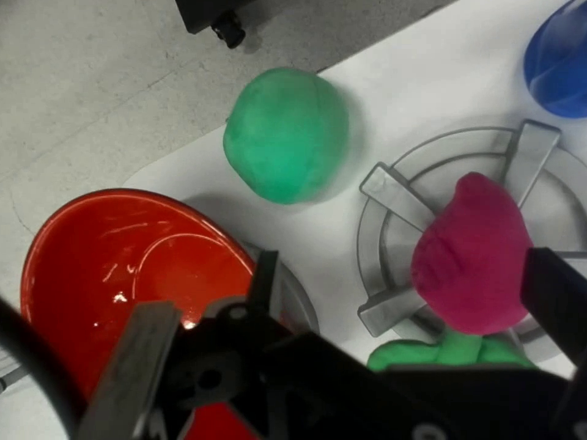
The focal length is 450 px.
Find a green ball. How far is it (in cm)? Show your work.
Pixel: (287, 129)
Endpoints: (254, 191), (320, 78)
Span in the image = sqrt((320 - 254)^2 + (191 - 78)^2) = 131 px
Real span ≈ 6.3 cm
Distance = focal length * real span / span in the image = 450 * 6.3 / 131 = 21.6 cm
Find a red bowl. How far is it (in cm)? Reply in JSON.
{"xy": [126, 249], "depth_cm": 27.6}
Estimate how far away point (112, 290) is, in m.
0.284
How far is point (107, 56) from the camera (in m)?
0.816
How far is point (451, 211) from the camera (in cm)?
19.8
